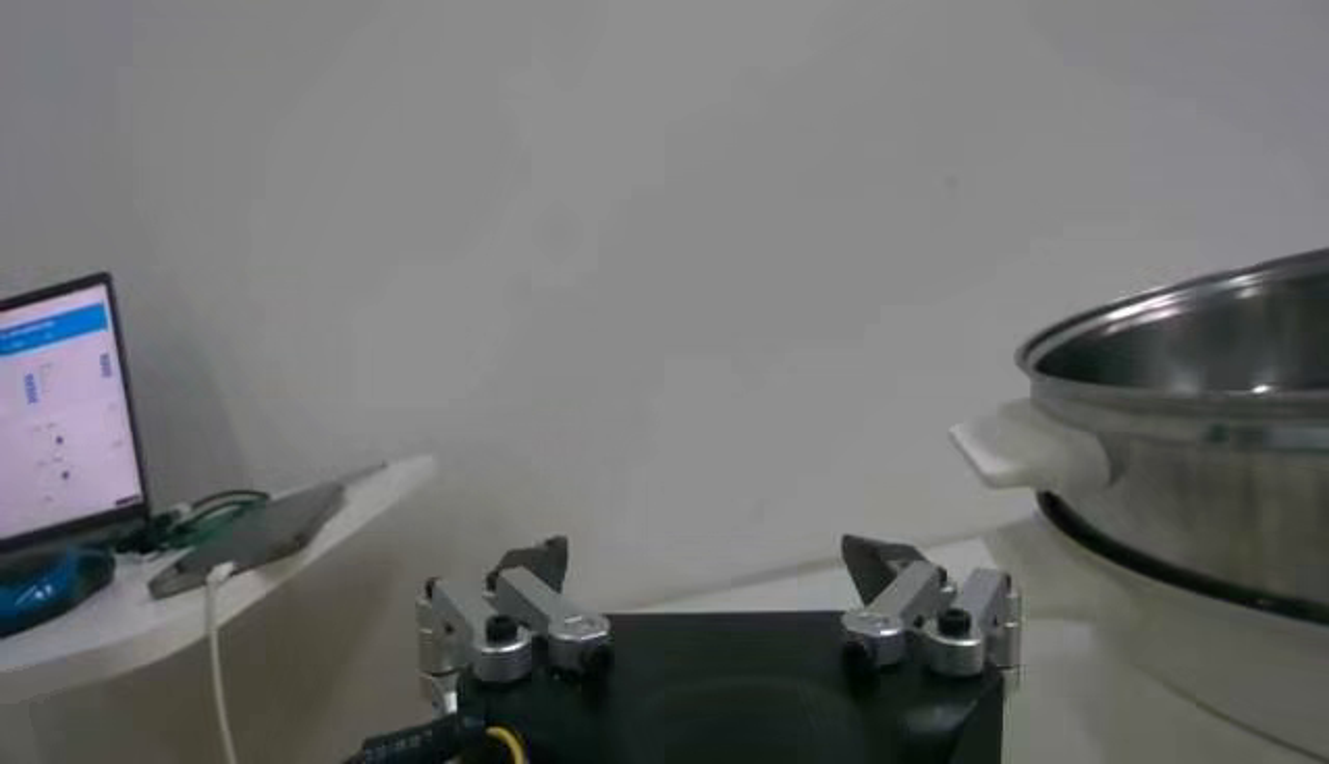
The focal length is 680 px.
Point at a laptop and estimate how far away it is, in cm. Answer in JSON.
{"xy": [71, 457], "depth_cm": 65.7}
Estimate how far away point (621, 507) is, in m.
0.687
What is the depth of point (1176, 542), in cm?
24.4
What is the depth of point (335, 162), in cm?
66.5
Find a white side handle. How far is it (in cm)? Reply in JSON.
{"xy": [1022, 449], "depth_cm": 28.5}
